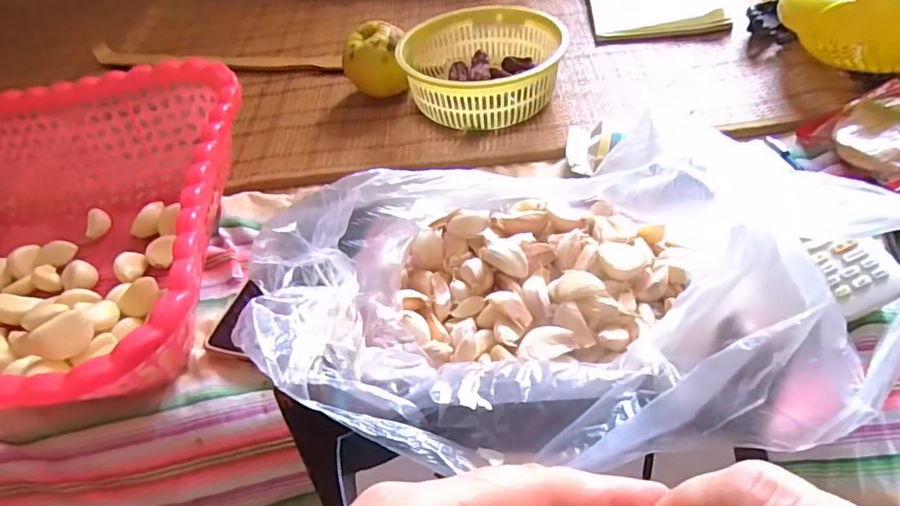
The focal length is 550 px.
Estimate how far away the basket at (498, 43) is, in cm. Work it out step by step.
Edge pixels: (394, 53), (565, 52)
Physical span ≈ 16.5 cm
Span in pixels = √((565 − 394)² + (53 − 52)²) = 171 px
Depth = focal length × physical span ÷ span in pixels = 550 × 16.5 ÷ 171 = 53.1 cm
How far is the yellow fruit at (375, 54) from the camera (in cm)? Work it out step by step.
Edge pixels: (376, 20), (376, 98)
Physical span ≈ 7.6 cm
Span in pixels = 98 − 20 = 78 px
Depth = focal length × physical span ÷ span in pixels = 550 × 7.6 ÷ 78 = 53.6 cm
